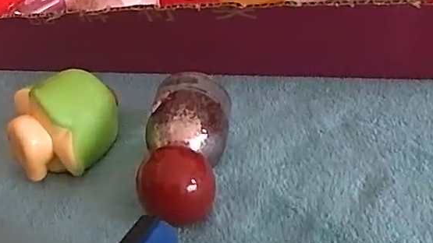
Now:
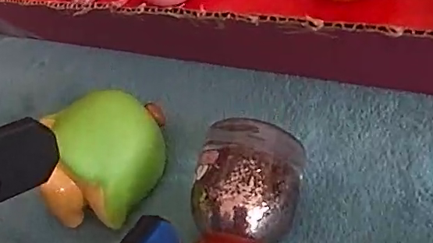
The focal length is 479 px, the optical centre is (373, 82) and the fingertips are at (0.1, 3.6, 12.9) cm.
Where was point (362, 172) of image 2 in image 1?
[275, 123]
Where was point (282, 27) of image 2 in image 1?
[217, 12]
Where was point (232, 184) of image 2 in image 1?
[179, 111]
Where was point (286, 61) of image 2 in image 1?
[212, 58]
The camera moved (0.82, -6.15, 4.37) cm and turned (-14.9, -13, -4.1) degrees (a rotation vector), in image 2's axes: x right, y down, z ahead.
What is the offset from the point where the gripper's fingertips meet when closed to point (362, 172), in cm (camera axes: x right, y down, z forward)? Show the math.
Same point in image 1: (275, 123)
Lens distortion: small
With the camera's turn undone = (275, 123) rotated by (14.9, 13, 4.1) degrees = (387, -6)
Shift in y = -6 − 172 = -178 px
Pixels from centre = -6 − 82 = -88 px
Depth = (focal length × move down − pixels from centre × move ahead) ÷ shift = (479 × (-6.15) − (-88) × 4.37) ÷ (-178) = (-2945.85 − (-384.56)) ÷ (-178) = -2561.29 ÷ (-178) = 14.4 cm
Right of the camera = (x − centre x) × depth ÷ focal length = (362 − 373) × 14.4 ÷ 479 = -0.3 cm
Down from the camera = (y − centre y) × depth ÷ focal length = (172 − 82) × 14.4 ÷ 479 = 2.7 cm
Offset = (right, down, depth) − fingertips = (-0.3, 2.7, 14.4) − (0.1, 3.6, 12.9) = (-0.4, -0.9, 1.5) cm
Between the fingers? no
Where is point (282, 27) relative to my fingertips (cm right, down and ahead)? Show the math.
Same point in image 1: (217, 12)
Lens distortion: small
With the camera's turn undone = (217, 12) rotated by (14.9, 13, 4.1) degrees = (334, -125)
Shift in y = -125 − 27 = -152 px
Pixels from centre = -125 − 82 = -207 px
Depth = (focal length × move down − pixels from centre × move ahead) ÷ shift = (479 × (-6.15) − (-207) × 4.37) ÷ (-152) = (-2945.85 − (-904.59)) ÷ (-152) = -2041.26 ÷ (-152) = 13.4 cm
Right of the camera = (x − centre x) × depth ÷ focal length = (282 − 373) × 13.4 ÷ 479 = -2.5 cm
Down from the camera = (y − centre y) × depth ÷ focal length = (27 − 82) × 13.4 ÷ 479 = -1.5 cm
Offset = (right, down, depth) − fingertips = (-2.5, -1.5, 13.4) − (0.1, 3.6, 12.9) = (-2.6, -5.1, 0.5) cm
Between the fingers? no
